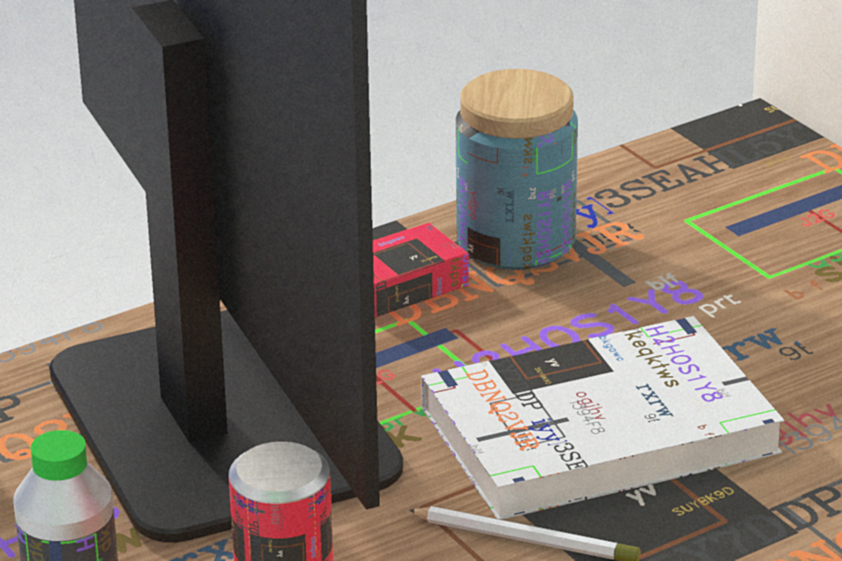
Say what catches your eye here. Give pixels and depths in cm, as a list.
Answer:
- book (599, 416): 168.9 cm
- pencil (529, 534): 161.7 cm

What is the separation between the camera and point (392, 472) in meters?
1.669

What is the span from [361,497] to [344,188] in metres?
0.184

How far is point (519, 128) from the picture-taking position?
1824 millimetres

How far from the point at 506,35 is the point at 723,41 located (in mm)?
315

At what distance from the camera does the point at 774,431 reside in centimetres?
168.8

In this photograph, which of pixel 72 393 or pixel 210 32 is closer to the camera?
pixel 210 32

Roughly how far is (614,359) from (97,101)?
386mm

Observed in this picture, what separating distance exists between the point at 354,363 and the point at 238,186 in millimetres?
176

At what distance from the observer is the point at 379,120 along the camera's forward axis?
3851 millimetres

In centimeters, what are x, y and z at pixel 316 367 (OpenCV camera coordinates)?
(-5.7, 4.7, 150.5)

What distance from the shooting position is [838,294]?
1851 mm

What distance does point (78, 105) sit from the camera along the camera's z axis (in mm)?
3900

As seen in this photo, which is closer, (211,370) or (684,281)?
(211,370)

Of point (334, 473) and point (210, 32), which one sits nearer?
point (210, 32)

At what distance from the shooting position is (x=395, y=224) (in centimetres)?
193.8

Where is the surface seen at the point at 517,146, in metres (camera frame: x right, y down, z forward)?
(0.064, -0.088, 1.829)

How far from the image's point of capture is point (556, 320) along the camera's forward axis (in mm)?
1829
